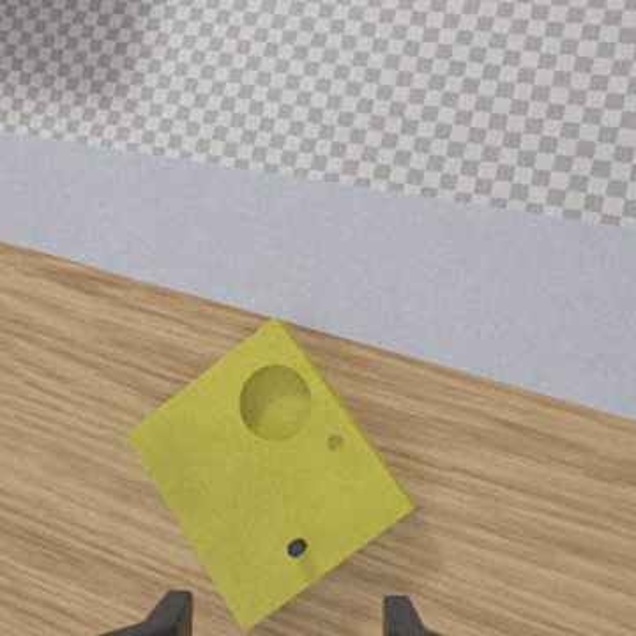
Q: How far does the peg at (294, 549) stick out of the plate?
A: 0.3 in
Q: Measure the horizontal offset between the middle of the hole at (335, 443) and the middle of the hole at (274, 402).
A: 1.4 in
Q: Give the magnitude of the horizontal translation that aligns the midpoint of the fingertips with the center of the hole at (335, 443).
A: 1.8 in
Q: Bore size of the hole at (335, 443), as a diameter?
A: 0.3 in
